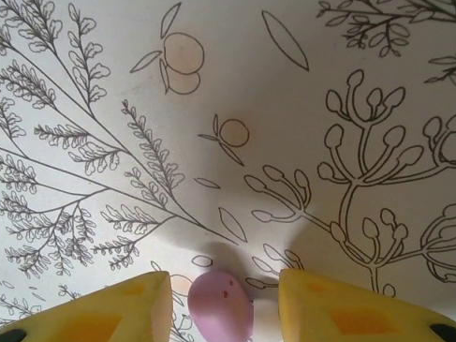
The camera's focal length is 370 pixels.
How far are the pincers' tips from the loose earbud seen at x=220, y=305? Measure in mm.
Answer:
roughly 6 mm
